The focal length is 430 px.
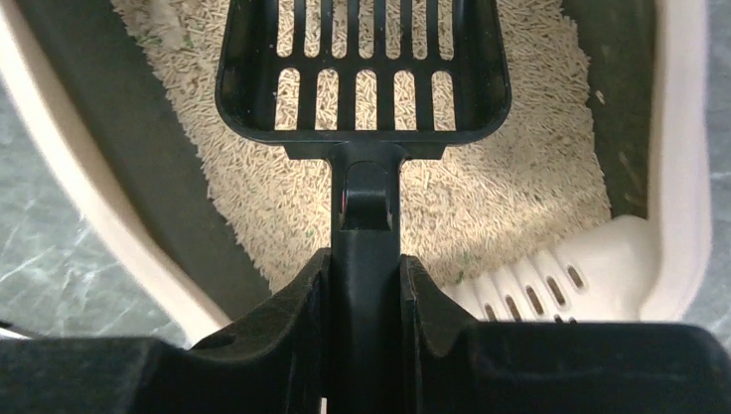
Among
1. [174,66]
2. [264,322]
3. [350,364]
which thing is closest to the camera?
[264,322]

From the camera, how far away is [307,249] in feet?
0.912

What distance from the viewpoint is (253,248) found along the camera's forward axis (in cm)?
28.0

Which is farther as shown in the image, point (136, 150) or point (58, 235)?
point (58, 235)

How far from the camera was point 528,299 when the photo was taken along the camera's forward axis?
22.4cm

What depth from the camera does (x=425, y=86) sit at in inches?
6.73

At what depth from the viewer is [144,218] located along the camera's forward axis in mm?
194

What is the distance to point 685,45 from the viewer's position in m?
0.146

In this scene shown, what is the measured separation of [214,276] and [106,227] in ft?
0.252

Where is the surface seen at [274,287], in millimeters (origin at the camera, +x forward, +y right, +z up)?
(291, -60, -54)

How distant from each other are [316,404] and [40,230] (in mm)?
278

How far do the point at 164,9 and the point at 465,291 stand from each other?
0.227 m

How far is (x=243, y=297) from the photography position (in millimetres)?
277

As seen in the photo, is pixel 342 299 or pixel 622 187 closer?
pixel 342 299

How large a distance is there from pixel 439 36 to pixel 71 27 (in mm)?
157

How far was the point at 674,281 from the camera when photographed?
199 millimetres

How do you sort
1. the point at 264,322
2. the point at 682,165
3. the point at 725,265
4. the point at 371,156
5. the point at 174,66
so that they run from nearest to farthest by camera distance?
the point at 264,322, the point at 371,156, the point at 682,165, the point at 174,66, the point at 725,265

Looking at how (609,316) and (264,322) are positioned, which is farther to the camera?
(609,316)

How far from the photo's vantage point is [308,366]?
0.100 meters

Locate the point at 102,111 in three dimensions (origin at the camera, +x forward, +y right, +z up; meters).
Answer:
(0.193, -0.114, 0.041)

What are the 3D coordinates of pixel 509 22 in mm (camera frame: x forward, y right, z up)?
(235, 80, 103)

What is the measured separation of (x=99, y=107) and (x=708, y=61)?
330 mm
